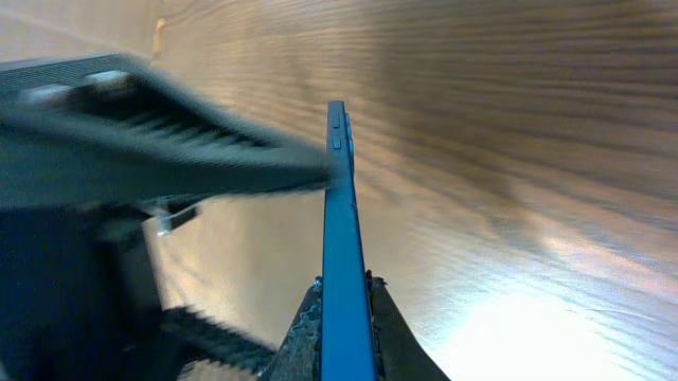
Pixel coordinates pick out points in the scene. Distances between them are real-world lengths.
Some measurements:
How far is it from point [398, 175] over to point [637, 266]?
Answer: 0.141 meters
Work out which of point [160, 217] and point [180, 177] is closer to the camera.
Answer: Point [180, 177], it seems.
Find the distance between point [241, 246] and the camera.
Answer: The depth is 0.406 meters.
